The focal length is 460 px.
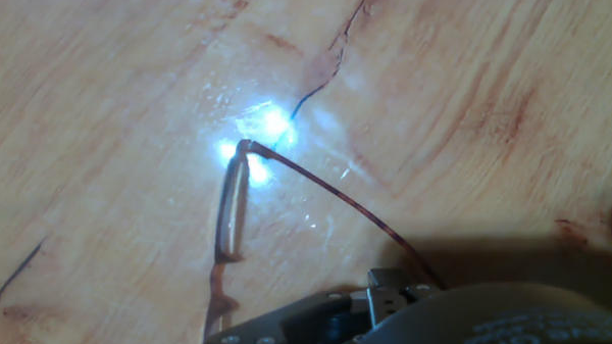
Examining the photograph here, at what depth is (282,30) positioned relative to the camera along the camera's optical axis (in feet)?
0.748

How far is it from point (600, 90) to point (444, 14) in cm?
8.3

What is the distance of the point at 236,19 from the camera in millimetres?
229

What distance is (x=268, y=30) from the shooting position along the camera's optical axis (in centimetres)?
22.8

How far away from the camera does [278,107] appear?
0.226 meters

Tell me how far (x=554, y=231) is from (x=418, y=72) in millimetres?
99

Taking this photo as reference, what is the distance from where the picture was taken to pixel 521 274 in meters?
0.218

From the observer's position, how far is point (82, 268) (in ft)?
0.739

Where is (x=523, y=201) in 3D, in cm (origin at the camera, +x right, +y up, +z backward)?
(10.3, -1.4, -22.0)

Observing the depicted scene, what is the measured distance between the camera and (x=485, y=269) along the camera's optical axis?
0.219m

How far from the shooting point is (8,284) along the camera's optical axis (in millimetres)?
226

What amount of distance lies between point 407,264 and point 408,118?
70 mm

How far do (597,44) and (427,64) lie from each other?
0.081 metres

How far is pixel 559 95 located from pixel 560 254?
0.248ft

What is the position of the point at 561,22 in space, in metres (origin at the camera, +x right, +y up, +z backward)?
(0.123, 0.072, -0.223)

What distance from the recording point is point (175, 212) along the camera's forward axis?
22.5 cm

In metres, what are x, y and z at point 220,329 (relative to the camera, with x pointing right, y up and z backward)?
(-0.041, -0.076, -0.222)

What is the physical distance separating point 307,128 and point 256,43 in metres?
0.049
